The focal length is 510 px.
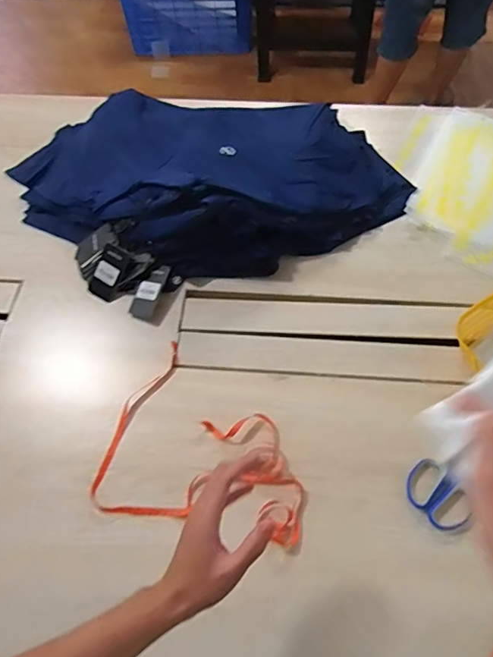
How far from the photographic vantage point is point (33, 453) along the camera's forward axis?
0.807 metres

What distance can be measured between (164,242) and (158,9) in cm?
182.0

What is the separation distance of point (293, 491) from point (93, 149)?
73.1 centimetres

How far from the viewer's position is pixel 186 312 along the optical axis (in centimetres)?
89.2

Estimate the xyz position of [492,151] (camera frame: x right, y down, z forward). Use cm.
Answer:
(51.7, -37.2, 101.0)

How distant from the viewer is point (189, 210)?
0.824m

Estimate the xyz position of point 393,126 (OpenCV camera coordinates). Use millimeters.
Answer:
(328, -452, 1075)

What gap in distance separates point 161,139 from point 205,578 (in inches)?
29.68

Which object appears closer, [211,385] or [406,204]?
[211,385]

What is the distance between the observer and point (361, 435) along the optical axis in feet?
2.589

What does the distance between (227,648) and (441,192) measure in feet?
2.712

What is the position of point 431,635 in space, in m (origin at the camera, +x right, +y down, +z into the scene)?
(0.219, 0.355, 0.649)

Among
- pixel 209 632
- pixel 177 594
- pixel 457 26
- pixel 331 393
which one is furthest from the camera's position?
pixel 457 26

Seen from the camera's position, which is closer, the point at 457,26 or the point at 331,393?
the point at 331,393

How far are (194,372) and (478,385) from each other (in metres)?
0.489

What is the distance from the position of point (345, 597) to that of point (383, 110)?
3.082 feet

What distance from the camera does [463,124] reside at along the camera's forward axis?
41.38 inches

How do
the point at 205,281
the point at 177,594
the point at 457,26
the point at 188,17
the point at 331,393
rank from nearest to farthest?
the point at 177,594 < the point at 331,393 < the point at 205,281 < the point at 457,26 < the point at 188,17

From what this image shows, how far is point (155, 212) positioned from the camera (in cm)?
85.1

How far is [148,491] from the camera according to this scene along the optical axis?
2.517ft

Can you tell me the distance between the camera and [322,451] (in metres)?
0.786

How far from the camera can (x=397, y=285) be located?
0.902 meters

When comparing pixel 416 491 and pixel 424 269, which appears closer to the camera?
pixel 416 491
